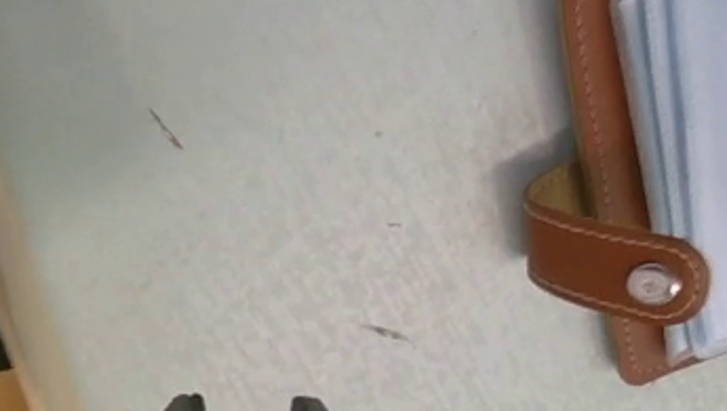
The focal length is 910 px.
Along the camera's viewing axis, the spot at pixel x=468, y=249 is 21cm out.
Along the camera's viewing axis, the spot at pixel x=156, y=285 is 20cm out.
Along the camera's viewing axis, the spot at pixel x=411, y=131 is 20cm out.
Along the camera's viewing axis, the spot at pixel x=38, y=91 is 18cm out.
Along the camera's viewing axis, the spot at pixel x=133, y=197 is 19cm out.
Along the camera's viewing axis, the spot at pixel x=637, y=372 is 23cm out.
